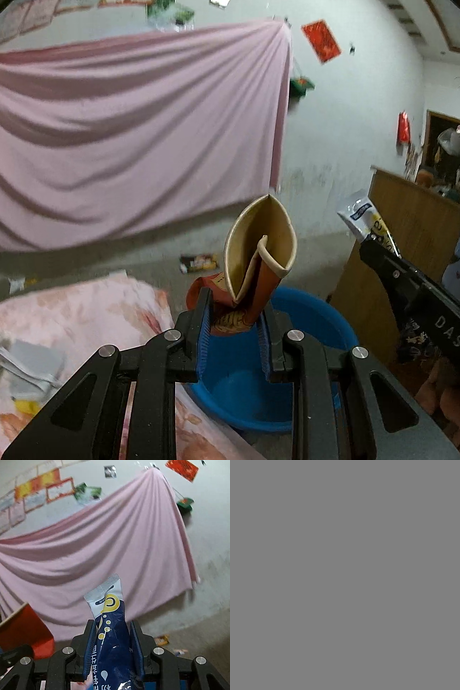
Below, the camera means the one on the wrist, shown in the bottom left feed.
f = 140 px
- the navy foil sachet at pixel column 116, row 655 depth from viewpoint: 8.4 cm
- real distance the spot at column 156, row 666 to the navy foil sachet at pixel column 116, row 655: 3.0 cm
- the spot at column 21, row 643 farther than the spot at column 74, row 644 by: 3.8 cm
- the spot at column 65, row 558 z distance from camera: 106.0 cm
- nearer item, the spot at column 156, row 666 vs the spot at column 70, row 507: The spot at column 156, row 666
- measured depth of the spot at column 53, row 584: 106.3 cm
